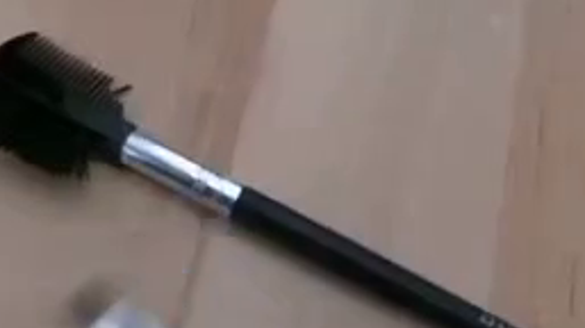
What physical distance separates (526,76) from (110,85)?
3.20 inches

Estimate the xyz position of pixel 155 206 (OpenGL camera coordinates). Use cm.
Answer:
(-2.4, -0.7, -12.7)

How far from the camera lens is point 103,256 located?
121 mm

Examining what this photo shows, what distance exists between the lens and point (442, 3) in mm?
160

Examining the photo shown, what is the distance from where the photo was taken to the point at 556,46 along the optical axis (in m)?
0.16

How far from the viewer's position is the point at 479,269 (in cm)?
13.3

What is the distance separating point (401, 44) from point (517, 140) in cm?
2.9

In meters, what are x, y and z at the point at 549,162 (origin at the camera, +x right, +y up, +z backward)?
(0.047, 0.000, -0.146)

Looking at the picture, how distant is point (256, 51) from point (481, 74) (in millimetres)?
44

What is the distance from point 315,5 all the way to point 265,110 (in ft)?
0.09

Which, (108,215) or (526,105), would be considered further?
(526,105)

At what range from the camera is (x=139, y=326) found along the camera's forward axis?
11.7 centimetres

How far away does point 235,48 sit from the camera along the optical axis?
14.5 centimetres

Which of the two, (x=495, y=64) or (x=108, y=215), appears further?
(x=495, y=64)

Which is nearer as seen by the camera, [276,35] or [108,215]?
[108,215]

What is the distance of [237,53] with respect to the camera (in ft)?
0.47

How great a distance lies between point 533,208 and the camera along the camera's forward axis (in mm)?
141

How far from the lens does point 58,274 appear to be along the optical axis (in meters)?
0.12

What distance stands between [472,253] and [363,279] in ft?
0.07

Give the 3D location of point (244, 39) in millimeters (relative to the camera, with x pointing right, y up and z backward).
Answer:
(-10, 24, -147)

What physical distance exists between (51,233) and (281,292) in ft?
0.13
